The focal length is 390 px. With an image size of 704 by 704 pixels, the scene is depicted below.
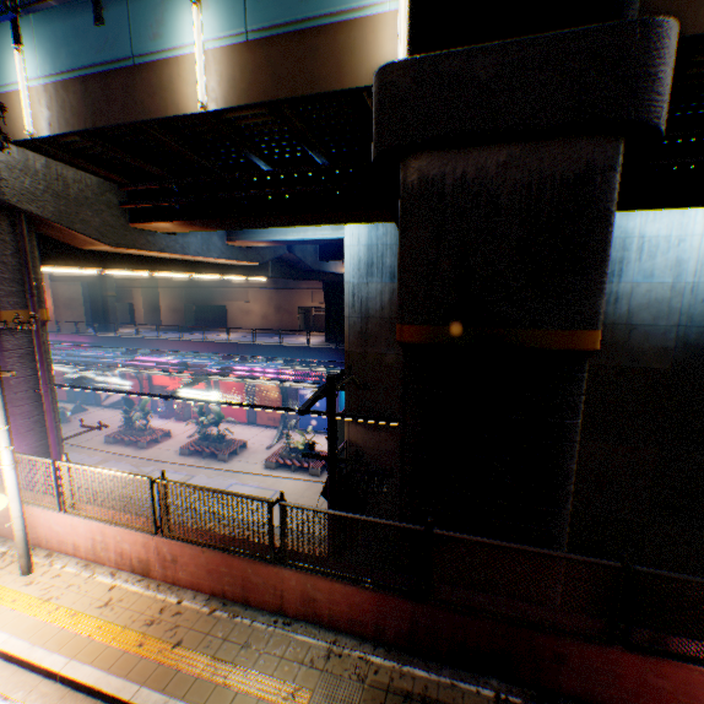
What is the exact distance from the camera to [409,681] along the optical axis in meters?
5.65

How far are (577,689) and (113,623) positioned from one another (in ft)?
24.3

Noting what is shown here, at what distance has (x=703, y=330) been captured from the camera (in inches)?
532

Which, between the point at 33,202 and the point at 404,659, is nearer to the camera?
the point at 404,659

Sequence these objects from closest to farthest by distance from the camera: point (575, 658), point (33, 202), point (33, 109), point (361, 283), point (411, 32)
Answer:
point (575, 658), point (411, 32), point (33, 109), point (33, 202), point (361, 283)

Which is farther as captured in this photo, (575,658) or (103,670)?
(103,670)

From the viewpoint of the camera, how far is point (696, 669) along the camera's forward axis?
4.86m

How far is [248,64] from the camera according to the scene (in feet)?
26.1

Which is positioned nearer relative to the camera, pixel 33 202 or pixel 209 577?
pixel 209 577

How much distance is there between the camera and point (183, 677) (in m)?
5.70

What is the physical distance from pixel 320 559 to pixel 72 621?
4548mm

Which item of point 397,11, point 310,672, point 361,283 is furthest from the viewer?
point 361,283

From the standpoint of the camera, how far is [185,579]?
7382 millimetres

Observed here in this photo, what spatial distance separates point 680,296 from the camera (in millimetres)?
13577

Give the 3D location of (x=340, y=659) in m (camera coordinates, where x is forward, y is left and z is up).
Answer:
(6.00, 0.18, -4.85)

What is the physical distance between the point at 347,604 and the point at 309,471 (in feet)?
62.5

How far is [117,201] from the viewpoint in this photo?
42.8 ft

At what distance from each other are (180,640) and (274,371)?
26.7 meters

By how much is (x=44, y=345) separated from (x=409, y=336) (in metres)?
10.7

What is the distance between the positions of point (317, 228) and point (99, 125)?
29.8ft

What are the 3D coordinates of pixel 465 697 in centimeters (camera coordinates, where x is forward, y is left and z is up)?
(543, -162, -495)

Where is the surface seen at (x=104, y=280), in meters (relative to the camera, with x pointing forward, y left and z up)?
(48.86, 30.53, 8.73)

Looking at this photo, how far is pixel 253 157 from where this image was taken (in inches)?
422
